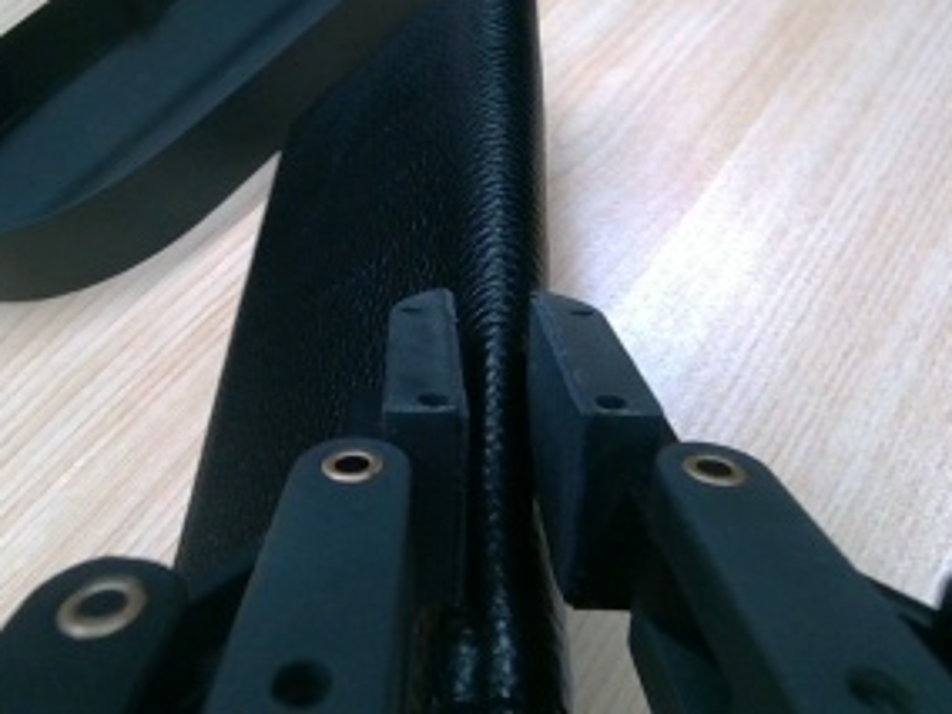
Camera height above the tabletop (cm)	14.9
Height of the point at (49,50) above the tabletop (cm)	1.8
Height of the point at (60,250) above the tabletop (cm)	1.8
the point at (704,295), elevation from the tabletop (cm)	0.0
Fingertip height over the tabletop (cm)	5.6
